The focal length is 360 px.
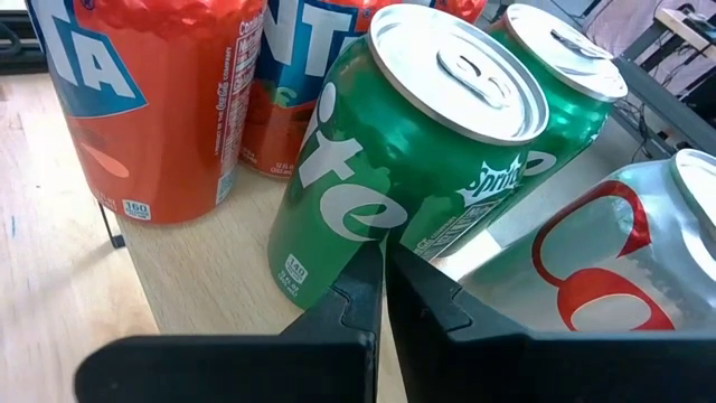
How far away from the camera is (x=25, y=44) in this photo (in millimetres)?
354

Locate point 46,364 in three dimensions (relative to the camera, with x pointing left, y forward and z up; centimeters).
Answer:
(20.4, 23.7, -10.9)

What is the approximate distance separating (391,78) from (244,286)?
0.393ft

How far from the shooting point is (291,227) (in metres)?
0.137

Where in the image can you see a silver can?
(627, 258)

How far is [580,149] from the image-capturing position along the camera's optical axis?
0.456 feet

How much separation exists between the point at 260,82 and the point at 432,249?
99 millimetres

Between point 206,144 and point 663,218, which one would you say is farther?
point 206,144

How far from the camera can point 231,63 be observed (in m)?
0.111

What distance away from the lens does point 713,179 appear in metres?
0.114

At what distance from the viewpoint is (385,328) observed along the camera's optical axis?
0.177 m

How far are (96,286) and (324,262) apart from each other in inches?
9.28

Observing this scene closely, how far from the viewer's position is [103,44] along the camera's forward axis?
0.298ft

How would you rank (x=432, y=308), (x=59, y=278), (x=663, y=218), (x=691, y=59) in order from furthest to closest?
1. (x=691, y=59)
2. (x=59, y=278)
3. (x=663, y=218)
4. (x=432, y=308)

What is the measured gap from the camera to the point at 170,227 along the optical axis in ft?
0.548

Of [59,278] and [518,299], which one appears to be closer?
[518,299]

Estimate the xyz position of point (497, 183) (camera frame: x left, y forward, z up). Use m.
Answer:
(-0.038, 0.097, 0.004)

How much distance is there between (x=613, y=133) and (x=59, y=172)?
10.133 feet
